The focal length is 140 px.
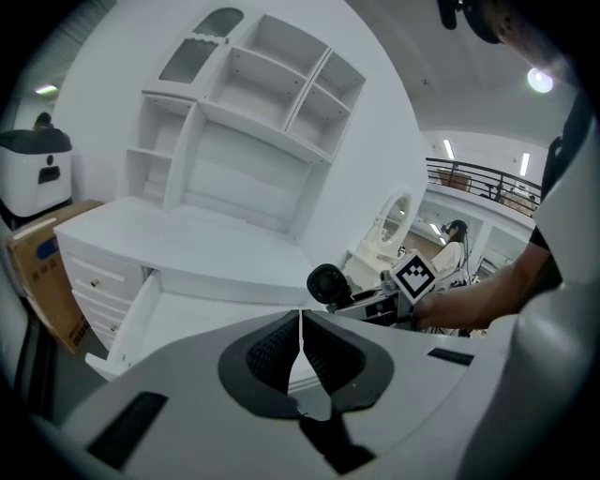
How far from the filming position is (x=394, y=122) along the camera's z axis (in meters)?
0.932

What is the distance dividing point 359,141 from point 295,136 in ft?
2.171

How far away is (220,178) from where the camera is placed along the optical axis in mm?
711

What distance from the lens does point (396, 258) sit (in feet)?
5.301

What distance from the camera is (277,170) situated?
0.810 meters

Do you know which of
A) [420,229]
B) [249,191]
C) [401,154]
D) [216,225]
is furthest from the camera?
[420,229]

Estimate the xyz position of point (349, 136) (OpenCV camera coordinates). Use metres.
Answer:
(0.364, -0.759, 0.866)

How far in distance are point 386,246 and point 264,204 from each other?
1482 millimetres

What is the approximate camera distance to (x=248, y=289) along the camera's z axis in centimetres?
42.6

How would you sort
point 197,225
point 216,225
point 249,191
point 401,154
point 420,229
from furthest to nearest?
point 420,229 > point 401,154 > point 249,191 > point 216,225 > point 197,225

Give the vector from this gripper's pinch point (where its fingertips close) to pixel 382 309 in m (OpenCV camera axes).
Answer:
(0.133, 0.064, 0.095)

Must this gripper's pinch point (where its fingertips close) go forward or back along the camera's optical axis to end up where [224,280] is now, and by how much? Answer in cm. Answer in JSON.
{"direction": "forward", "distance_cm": 23.7}

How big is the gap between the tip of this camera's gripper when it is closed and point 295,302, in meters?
0.464

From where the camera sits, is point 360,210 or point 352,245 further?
point 352,245

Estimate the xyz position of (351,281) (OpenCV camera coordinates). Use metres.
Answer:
(0.498, 0.398, 1.289)

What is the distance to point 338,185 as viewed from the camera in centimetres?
100.7

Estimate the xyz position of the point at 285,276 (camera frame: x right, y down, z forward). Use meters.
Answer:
(-0.048, 0.126, 0.488)

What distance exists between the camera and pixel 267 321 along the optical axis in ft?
0.281

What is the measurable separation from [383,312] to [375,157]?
4.166 ft

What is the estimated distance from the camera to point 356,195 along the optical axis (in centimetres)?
111.4

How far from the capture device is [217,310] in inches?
14.69

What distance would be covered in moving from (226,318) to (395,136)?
1.765 meters

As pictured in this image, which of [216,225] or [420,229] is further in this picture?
[420,229]

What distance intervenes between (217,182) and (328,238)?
912 mm

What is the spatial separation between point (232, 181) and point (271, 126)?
386mm

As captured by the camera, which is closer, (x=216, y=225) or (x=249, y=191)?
(x=216, y=225)

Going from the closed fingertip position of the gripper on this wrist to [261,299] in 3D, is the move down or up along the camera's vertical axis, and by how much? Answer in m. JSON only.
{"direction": "down", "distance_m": 0.154}
